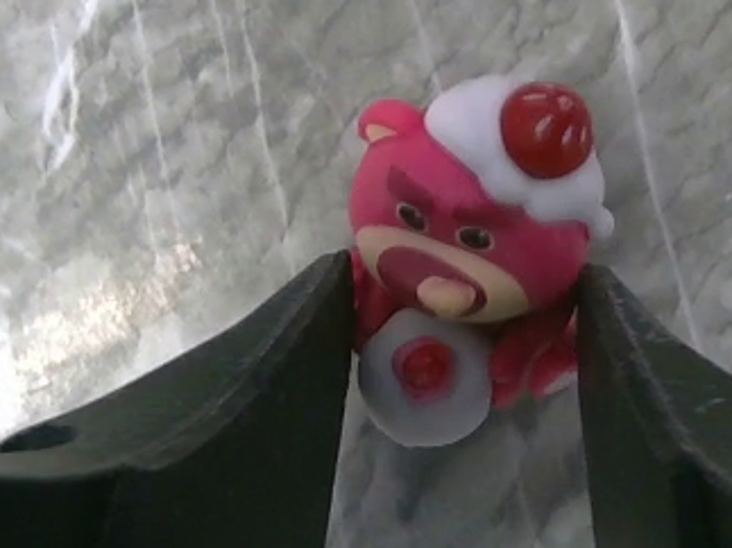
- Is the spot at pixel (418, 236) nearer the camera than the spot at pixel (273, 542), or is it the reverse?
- the spot at pixel (273, 542)
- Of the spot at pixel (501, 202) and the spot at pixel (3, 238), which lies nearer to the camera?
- the spot at pixel (501, 202)
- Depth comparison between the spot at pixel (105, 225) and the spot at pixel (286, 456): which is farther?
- the spot at pixel (105, 225)
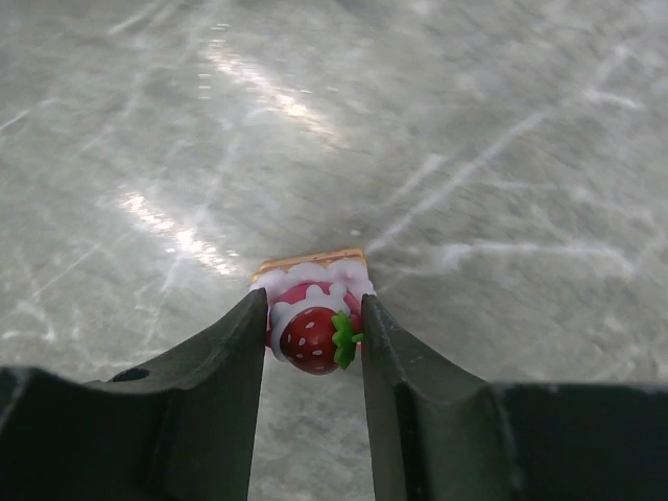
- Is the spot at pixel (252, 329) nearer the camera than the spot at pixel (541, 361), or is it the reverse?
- the spot at pixel (252, 329)
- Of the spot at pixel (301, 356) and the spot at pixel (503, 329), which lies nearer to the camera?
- the spot at pixel (301, 356)
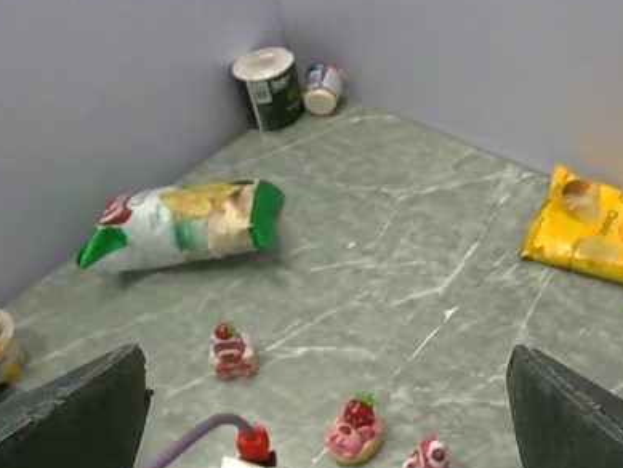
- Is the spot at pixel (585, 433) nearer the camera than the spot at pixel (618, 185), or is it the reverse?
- the spot at pixel (585, 433)
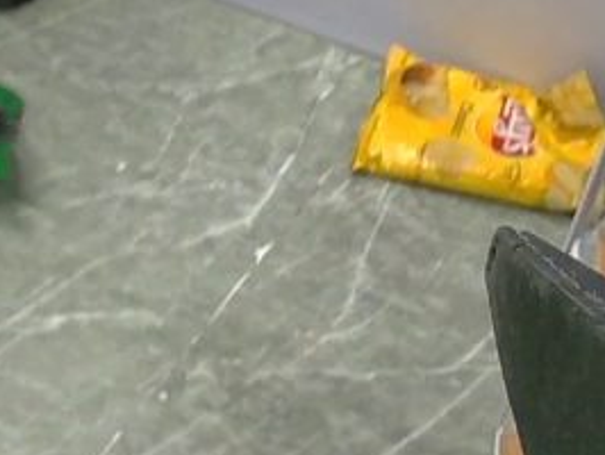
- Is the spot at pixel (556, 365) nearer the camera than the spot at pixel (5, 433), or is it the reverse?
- the spot at pixel (556, 365)
